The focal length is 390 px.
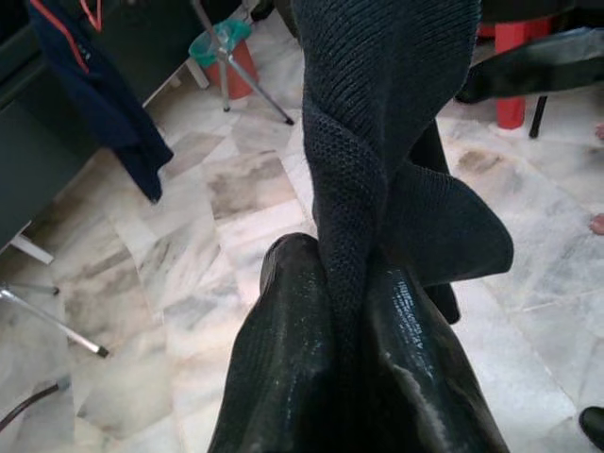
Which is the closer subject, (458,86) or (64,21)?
(458,86)

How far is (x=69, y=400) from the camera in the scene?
108.2cm

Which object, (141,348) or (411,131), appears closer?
(411,131)

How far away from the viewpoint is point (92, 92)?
1.055 metres

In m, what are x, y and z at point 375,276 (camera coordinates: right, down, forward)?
(0.012, 0.009, 0.066)

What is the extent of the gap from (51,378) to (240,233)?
0.724 metres

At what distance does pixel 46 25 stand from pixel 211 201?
67.1 centimetres

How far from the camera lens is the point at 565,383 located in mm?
757

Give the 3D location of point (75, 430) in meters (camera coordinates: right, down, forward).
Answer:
(-0.622, 0.559, 1.016)

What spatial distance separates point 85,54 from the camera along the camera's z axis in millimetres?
1047

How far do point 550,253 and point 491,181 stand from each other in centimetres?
25.7

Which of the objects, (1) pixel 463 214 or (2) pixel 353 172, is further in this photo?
(1) pixel 463 214

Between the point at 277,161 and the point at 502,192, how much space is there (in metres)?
0.736

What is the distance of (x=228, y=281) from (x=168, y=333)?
0.227 meters

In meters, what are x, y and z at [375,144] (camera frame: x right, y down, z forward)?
(0.012, -0.014, 0.067)

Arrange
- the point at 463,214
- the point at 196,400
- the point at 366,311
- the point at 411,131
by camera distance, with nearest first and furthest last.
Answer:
the point at 366,311
the point at 411,131
the point at 463,214
the point at 196,400

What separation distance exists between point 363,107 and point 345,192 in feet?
0.051

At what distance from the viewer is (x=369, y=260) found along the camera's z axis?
0.070m

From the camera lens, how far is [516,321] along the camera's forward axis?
33.45 inches

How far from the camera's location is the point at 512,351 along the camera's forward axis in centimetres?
81.7

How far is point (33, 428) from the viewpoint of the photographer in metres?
1.066

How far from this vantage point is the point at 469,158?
1141 millimetres

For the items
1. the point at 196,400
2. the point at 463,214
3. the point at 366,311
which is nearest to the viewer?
the point at 366,311
